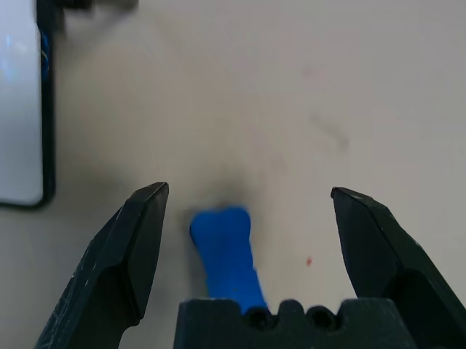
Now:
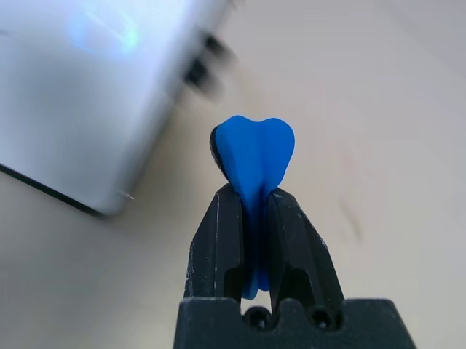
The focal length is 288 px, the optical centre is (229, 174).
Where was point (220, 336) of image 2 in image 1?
on the gripper
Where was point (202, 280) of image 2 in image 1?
on the gripper
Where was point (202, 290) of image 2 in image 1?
on the gripper
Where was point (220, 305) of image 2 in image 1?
on the gripper
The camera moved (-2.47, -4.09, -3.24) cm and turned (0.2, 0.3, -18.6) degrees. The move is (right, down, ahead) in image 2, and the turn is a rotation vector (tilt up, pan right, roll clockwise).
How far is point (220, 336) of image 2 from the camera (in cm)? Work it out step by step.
Same point in image 1: it moves with the camera, so can't triangulate
Estimated depth ~ 5.6 cm
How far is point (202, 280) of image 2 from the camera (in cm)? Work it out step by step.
Same point in image 1: it moves with the camera, so can't triangulate
Estimated depth ~ 7.4 cm
